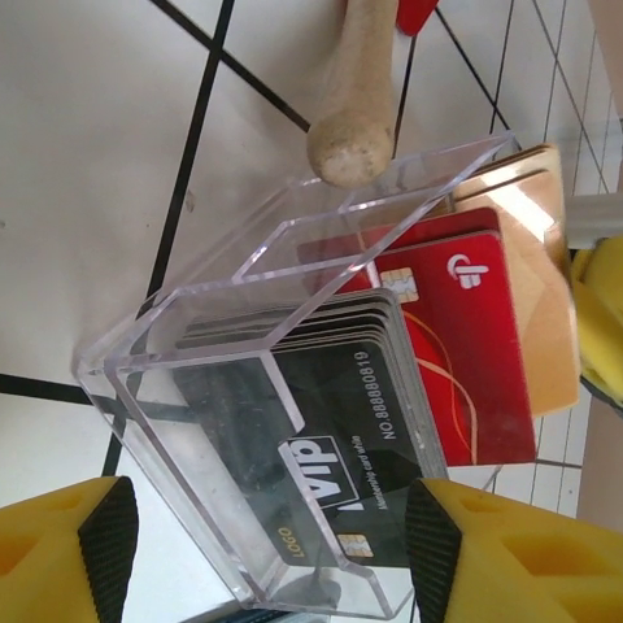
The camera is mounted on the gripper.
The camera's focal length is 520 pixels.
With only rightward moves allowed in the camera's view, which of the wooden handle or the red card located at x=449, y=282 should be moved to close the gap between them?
The wooden handle
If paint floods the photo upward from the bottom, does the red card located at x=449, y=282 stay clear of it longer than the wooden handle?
No
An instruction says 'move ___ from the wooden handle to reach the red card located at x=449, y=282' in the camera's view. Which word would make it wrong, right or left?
Left
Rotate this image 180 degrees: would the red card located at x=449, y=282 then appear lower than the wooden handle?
No
